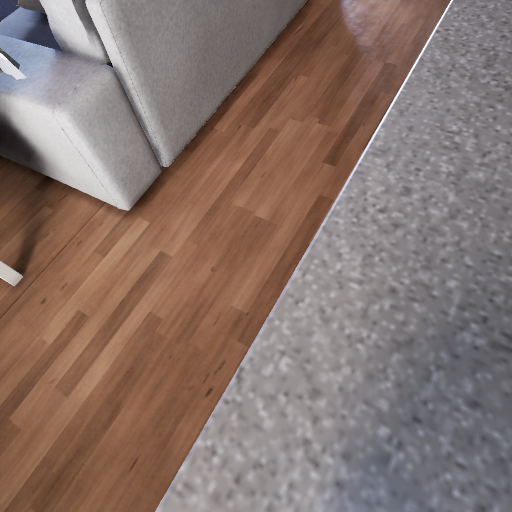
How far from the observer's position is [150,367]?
1127 mm

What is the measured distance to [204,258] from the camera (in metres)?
1.30

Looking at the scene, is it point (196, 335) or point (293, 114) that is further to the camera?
point (293, 114)

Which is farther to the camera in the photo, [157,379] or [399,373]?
[157,379]

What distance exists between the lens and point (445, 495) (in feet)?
0.52

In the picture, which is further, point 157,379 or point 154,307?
point 154,307

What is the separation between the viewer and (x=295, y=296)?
0.21 meters

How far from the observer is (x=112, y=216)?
144.1 centimetres

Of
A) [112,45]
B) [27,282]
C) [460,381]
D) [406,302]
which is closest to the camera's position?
[460,381]

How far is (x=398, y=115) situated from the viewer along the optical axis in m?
0.27

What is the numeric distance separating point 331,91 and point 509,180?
159.7cm

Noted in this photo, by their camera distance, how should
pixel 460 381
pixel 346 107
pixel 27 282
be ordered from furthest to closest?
1. pixel 346 107
2. pixel 27 282
3. pixel 460 381

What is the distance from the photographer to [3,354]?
1.20 meters

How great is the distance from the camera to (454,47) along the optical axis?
30.4 cm

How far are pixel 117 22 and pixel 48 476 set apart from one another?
1.26 meters

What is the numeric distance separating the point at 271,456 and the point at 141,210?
4.507 ft

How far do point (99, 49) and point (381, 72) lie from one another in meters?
1.22

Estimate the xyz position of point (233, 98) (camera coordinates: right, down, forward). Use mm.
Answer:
(-105, -733, 1712)

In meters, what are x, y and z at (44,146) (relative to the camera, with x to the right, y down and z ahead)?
(-0.722, -0.374, 1.255)

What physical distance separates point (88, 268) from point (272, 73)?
4.043 feet

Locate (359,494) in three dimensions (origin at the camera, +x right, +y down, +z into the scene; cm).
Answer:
(4.5, 10.5, 16.1)

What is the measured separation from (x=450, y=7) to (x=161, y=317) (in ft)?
3.56

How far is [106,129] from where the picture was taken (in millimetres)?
1139
